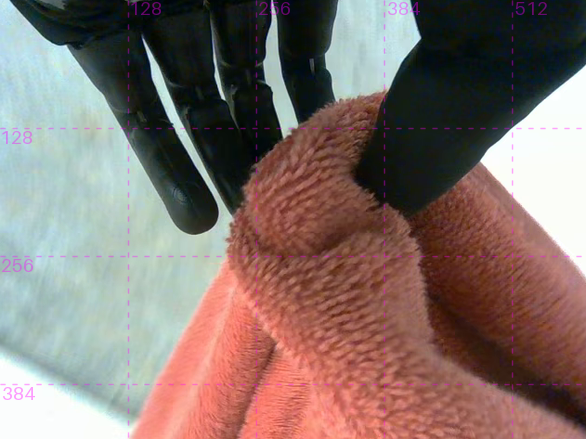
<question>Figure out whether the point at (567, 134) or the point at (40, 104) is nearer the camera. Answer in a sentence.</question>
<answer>Of the point at (567, 134) and the point at (40, 104), the one nearer the lens is the point at (567, 134).</answer>
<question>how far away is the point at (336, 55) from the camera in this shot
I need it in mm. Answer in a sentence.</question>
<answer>The point at (336, 55) has a depth from the camera of 611mm.</answer>
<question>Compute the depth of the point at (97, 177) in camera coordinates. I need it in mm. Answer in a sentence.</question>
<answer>The image puts the point at (97, 177) at a depth of 560mm.</answer>
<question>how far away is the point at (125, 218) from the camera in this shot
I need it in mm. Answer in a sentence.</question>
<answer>The point at (125, 218) appears at a camera distance of 577mm.</answer>
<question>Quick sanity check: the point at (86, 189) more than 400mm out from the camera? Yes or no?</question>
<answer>yes</answer>
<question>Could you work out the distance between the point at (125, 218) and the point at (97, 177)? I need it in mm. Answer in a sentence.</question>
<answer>A straight line from the point at (125, 218) to the point at (97, 177) would be 73mm long.</answer>
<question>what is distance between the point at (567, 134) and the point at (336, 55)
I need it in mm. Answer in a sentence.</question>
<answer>Measured point to point, the point at (567, 134) and the point at (336, 55) are 389mm apart.</answer>
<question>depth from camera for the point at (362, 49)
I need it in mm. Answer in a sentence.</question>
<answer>The distance between the camera and the point at (362, 49) comes out to 617mm.</answer>
